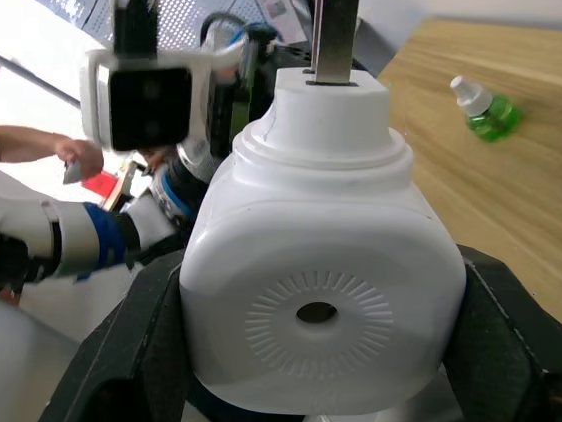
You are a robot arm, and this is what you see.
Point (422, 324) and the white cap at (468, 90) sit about 14.7 in from each other.
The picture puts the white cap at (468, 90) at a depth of 15.2 in.
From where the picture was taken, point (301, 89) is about 2.8 in away.
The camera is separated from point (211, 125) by 7.8 in.
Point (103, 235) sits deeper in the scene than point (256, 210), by 10.8 in.
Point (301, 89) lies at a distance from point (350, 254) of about 1.2 in.
